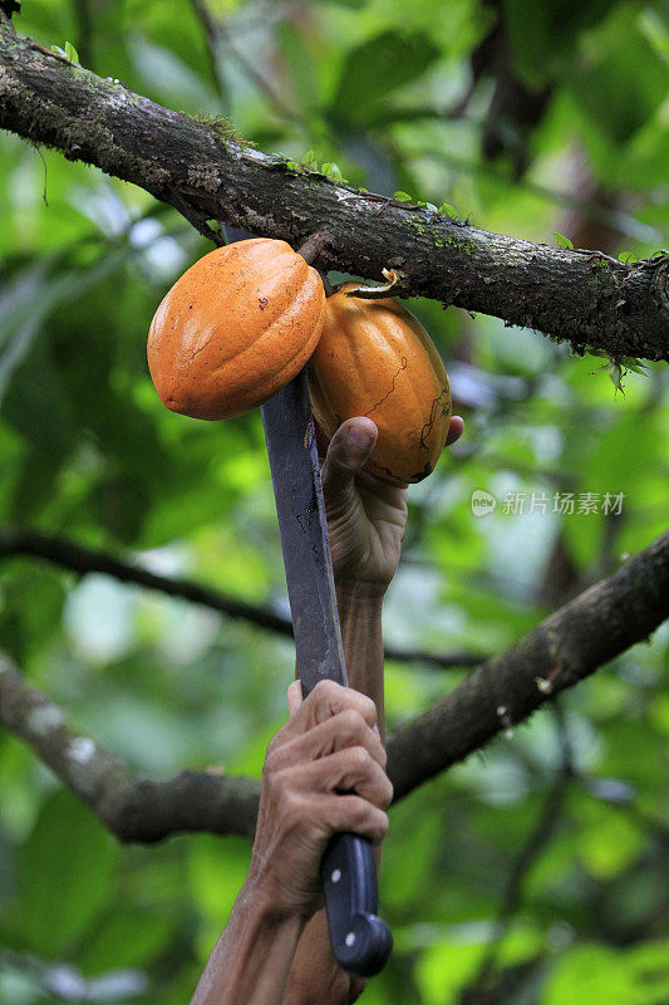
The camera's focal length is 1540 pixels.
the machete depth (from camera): 946 mm.
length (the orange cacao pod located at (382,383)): 134 mm.
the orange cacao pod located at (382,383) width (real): 89 mm.
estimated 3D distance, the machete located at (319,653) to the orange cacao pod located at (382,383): 183 mm.
